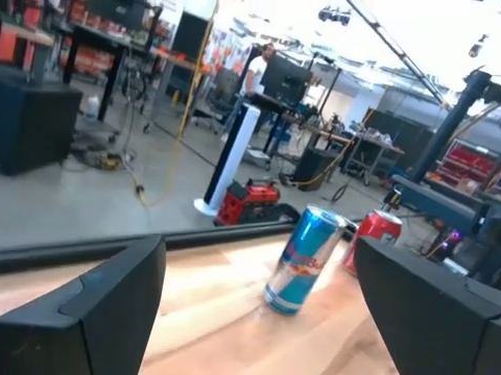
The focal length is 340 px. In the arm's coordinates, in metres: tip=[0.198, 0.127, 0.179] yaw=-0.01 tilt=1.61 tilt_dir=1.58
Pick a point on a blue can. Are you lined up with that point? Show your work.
Blue can: pixel (314, 240)
Where the gripper would land if lowered vertically: below the picture
Error right in the picture ≈ 0.123 m
Error up in the picture ≈ 0.253 m
Picture right, in the arm's axes = (cos(yaw), sin(yaw)) = (cos(-0.01), sin(-0.01)) = (1.000, -0.010)
Picture up, in the arm's axes = (-sin(yaw), cos(yaw)) = (0.010, 1.000)
Move = error right × picture right + error up × picture up = 0.123 × (1.000, -0.010) + 0.253 × (0.010, 1.000) = (0.126, 0.252) m
Target = tip + move = (0.198, 0.127) + (0.126, 0.252) = (0.324, 0.379) m
Distance to move = √(0.126² + 0.252²) = 0.282 m
Lined up (within 0.02 m)? 0.282 ≥ 0.02, so no
